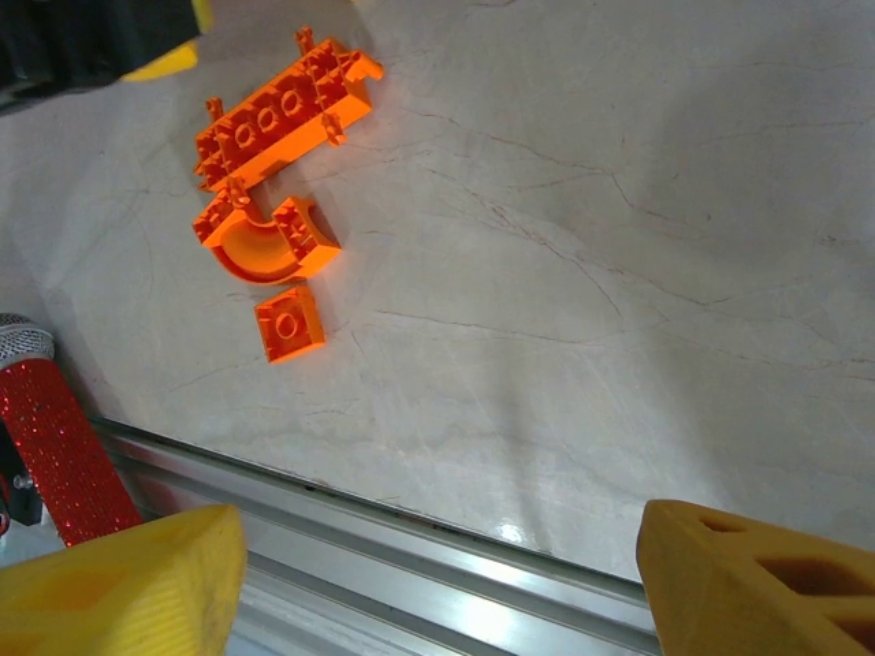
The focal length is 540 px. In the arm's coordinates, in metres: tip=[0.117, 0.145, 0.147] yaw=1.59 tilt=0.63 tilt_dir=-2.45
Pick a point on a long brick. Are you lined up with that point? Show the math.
Long brick: pixel (280, 116)
Spot straight below the gripper: (582, 419)
Offset right in the image ≈ -0.137 m
Offset up in the image ≈ 0.145 m
Image right, in the arm's axes = (cos(yaw), sin(yaw)) = (cos(1.59), sin(1.59)) = (-0.019, 1.000)
Image up, in the arm's axes = (-sin(yaw), cos(yaw)) = (-1.000, -0.019)
Move = offset right × image right + offset up × image up = -0.137 × (-0.019, 1.000) + 0.145 × (-1.000, -0.019) = (-0.142, -0.140) m
Goal = tip + move = (0.117, 0.145) + (-0.142, -0.140) = (-0.025, 0.005) m
Distance to move = √((-0.142)² + (-0.140)²) = 0.199 m
Lined up (within 0.02 m)? 0.199 ≥ 0.02, so no
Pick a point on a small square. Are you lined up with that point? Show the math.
Small square: pixel (290, 324)
Spot straight below the gripper: (582, 419)
Offset right in the image ≈ -0.144 m
Offset up in the image ≈ 0.043 m
Image right, in the arm's axes = (cos(yaw), sin(yaw)) = (cos(1.59), sin(1.59)) = (-0.019, 1.000)
Image up, in the arm's axes = (-sin(yaw), cos(yaw)) = (-1.000, -0.019)
Move = offset right × image right + offset up × image up = -0.144 × (-0.019, 1.000) + 0.043 × (-1.000, -0.019) = (-0.040, -0.145) m
Goal = tip + move = (0.117, 0.145) + (-0.040, -0.145) = (0.077, 0.000) m
Distance to move = √((-0.040)² + (-0.145)²) = 0.150 m
Lined up (within 0.02 m)? 0.150 ≥ 0.02, so no
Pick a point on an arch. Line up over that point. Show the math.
Arch: pixel (260, 239)
Spot straight below the gripper: (582, 419)
Offset right in the image ≈ -0.161 m
Offset up in the image ≈ 0.088 m
Image right, in the arm's axes = (cos(yaw), sin(yaw)) = (cos(1.59), sin(1.59)) = (-0.019, 1.000)
Image up, in the arm's axes = (-sin(yaw), cos(yaw)) = (-1.000, -0.019)
Move = offset right × image right + offset up × image up = -0.161 × (-0.019, 1.000) + 0.088 × (-1.000, -0.019) = (-0.085, -0.163) m
Goal = tip + move = (0.117, 0.145) + (-0.085, -0.163) = (0.032, -0.018) m
Distance to move = √((-0.085)² + (-0.163)²) = 0.184 m
Lined up before moving (within 0.02 m)? 0.184 ≥ 0.02, so no
